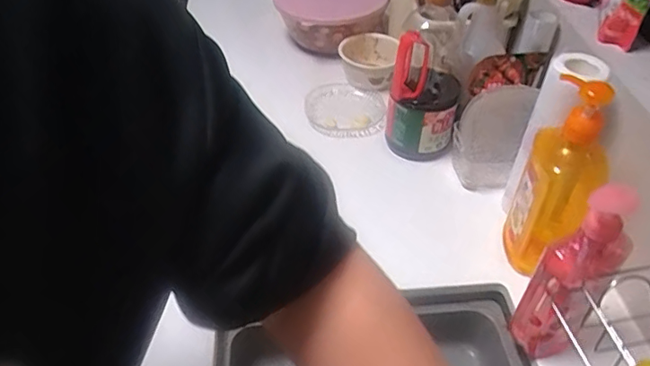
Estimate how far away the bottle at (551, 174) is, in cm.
58.7
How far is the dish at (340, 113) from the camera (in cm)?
91.1
